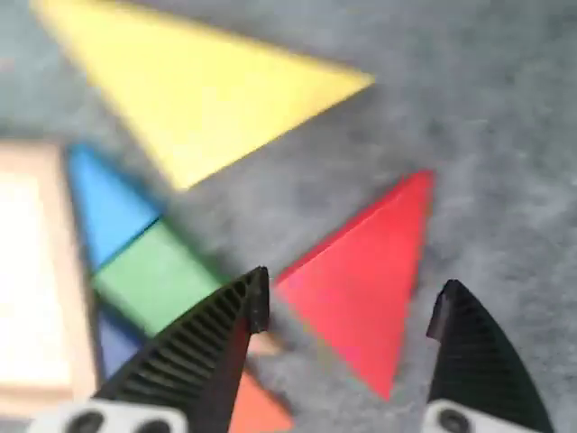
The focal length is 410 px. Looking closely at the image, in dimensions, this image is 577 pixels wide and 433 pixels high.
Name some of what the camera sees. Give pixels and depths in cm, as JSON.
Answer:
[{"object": "red triangle", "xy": [369, 280], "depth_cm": 14.5}]

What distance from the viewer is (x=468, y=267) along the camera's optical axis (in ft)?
0.493

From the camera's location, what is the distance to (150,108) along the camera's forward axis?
0.413 ft

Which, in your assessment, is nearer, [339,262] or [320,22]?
[320,22]

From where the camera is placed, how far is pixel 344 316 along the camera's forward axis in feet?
0.495

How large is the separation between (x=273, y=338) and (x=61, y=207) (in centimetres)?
9.1

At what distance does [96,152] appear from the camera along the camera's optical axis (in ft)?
0.447

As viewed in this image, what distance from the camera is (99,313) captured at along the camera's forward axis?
0.509 feet

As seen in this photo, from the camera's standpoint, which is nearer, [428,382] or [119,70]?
[119,70]

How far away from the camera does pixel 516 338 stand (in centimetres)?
16.2

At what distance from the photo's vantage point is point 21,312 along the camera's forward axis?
6.11 inches

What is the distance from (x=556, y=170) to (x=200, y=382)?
0.419 feet

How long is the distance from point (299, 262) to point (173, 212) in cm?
4.9

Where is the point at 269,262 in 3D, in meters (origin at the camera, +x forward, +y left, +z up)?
(0.154, 0.005, -0.019)

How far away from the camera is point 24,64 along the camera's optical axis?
13.0 cm

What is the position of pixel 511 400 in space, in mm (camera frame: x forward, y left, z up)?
(77, -43, -36)

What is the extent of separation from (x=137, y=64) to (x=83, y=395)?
0.134 meters

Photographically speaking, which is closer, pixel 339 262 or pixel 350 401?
pixel 339 262
